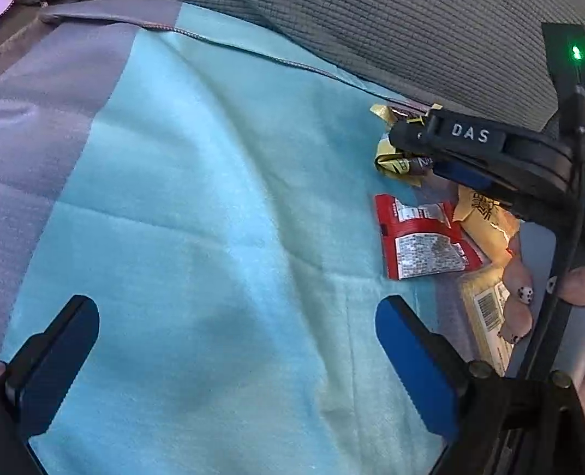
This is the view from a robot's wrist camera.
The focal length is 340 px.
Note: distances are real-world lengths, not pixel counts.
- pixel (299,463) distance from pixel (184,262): 12 cm
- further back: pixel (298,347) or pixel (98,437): pixel (298,347)
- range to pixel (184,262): 16 cm
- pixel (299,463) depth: 14 cm
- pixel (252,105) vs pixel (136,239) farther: pixel (252,105)
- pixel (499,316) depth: 21 cm
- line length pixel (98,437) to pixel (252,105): 23 cm
